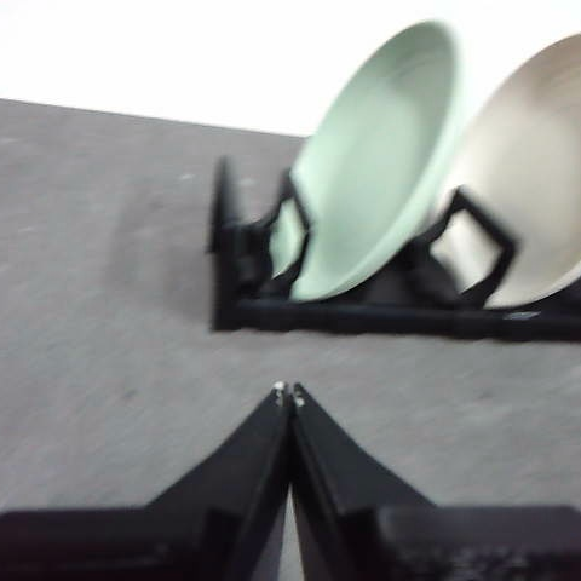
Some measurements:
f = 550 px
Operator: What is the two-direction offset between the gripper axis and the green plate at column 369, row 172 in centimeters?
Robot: Shift 6.0cm to the right and 1.2cm up.
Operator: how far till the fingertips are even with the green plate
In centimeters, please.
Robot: I'd say 29.3cm.
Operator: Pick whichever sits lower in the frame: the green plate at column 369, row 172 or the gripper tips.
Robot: The gripper tips are lower in the frame.
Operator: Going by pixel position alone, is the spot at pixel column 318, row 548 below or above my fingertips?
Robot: In the photo, the spot at pixel column 318, row 548 is below the fingertips.
